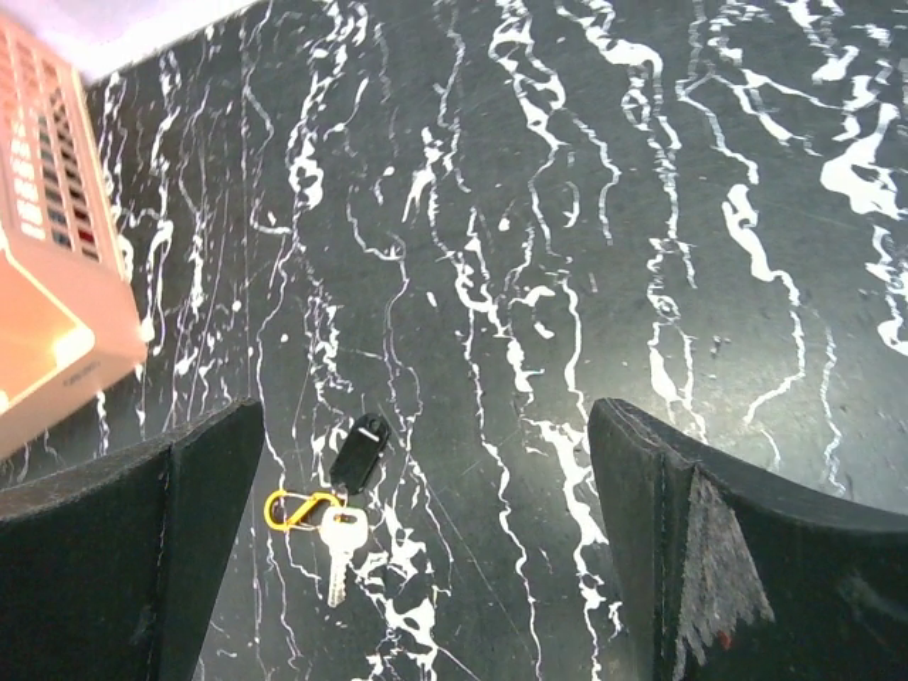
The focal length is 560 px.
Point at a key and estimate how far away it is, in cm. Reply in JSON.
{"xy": [345, 525], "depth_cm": 31.1}
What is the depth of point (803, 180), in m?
0.270
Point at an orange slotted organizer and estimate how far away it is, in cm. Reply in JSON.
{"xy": [71, 244], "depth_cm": 38.8}
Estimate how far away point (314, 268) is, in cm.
36.0
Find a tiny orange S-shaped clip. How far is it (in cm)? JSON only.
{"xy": [309, 500], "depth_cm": 31.7}
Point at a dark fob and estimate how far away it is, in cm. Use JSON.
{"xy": [361, 450], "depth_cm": 31.6}
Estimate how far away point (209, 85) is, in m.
0.440
